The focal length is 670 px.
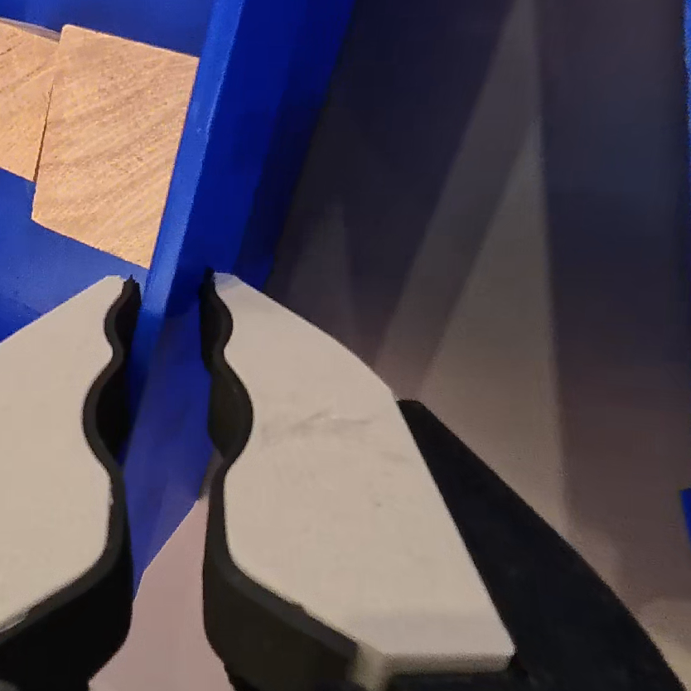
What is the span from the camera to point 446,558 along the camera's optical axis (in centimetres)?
7.7

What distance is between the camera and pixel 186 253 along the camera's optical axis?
11.3 centimetres

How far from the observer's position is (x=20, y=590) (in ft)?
0.202

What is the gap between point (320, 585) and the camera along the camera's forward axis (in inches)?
2.78

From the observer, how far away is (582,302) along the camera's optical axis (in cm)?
19.2

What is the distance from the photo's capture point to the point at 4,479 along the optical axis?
0.239 ft

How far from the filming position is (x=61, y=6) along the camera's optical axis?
0.200 meters

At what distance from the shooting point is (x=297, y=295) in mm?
209

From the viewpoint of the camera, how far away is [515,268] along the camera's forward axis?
19.3 centimetres

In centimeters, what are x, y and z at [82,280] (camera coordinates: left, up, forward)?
(9.2, 2.3, 21.9)
